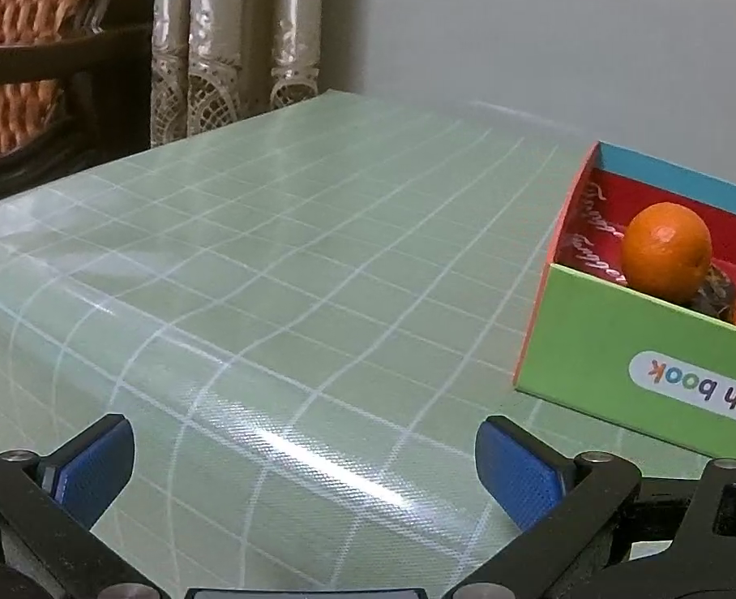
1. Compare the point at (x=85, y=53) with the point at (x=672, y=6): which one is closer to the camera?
the point at (x=672, y=6)
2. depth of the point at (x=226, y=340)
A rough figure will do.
roughly 246 millimeters
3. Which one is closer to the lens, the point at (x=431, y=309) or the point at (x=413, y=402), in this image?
the point at (x=413, y=402)
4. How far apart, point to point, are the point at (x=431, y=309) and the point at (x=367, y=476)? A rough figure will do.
roughly 116 millimeters
